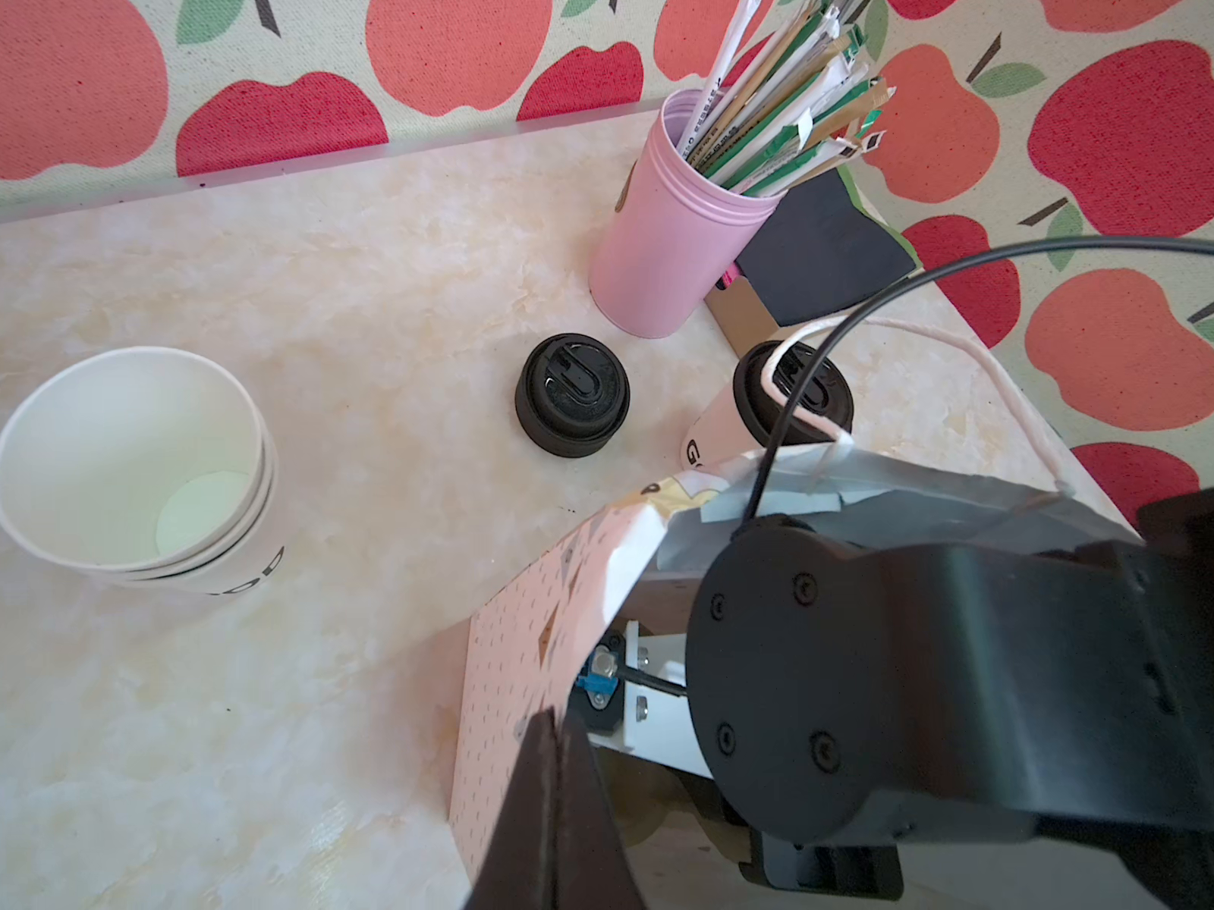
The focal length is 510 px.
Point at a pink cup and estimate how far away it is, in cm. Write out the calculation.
Pixel: (665, 236)
Opposite edges: (626, 183), (731, 263)
Apparent size = sqrt((731 - 626)^2 + (263 - 183)^2) = 132 px
True size ≈ 10.3 cm
Distance = focal length * true size / apparent size = 510 * 10.3 / 132 = 39.8 cm
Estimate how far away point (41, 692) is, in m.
0.27
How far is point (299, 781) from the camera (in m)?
0.29
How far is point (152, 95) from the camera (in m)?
0.38
